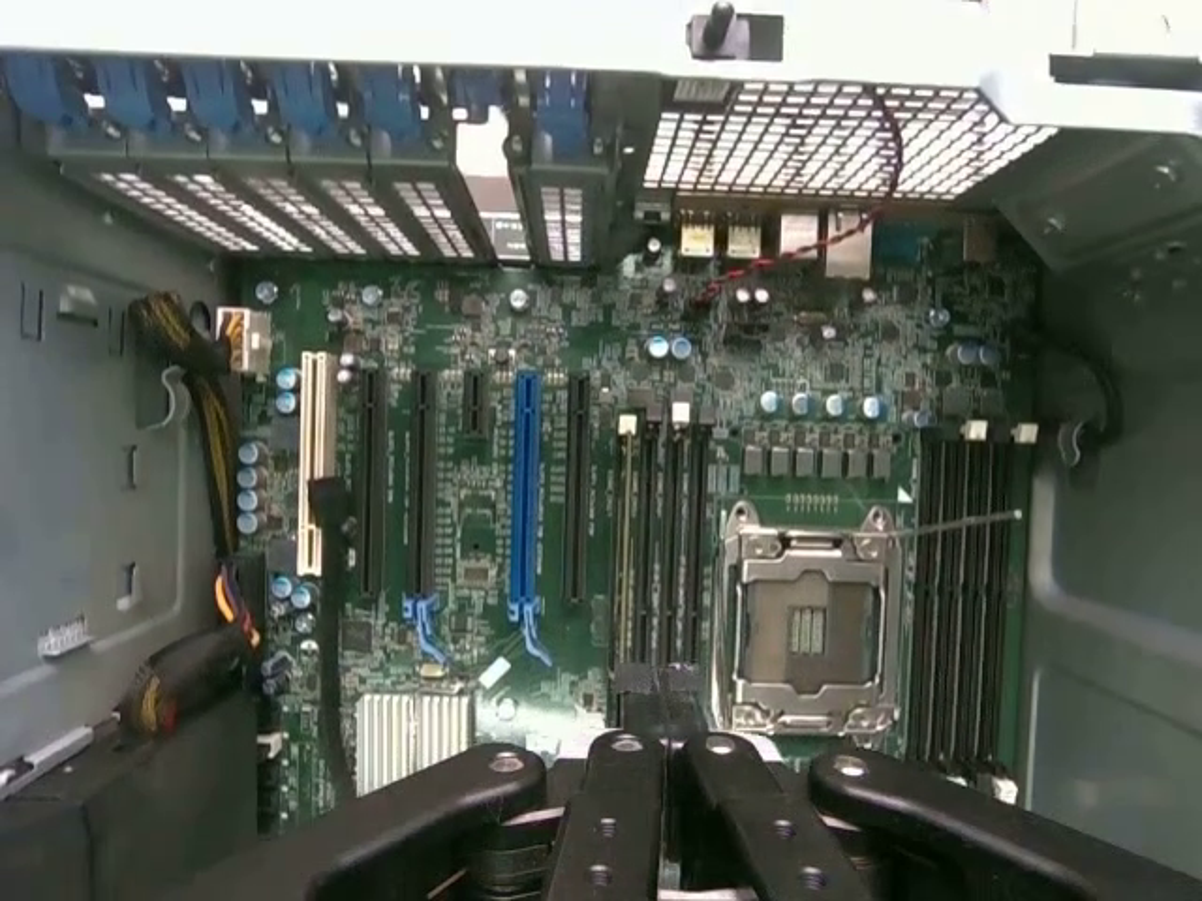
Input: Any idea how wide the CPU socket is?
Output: 8 cm, roughly.
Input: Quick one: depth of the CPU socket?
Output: Roughly 30 cm.
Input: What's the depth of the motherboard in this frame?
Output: Roughly 30 cm.
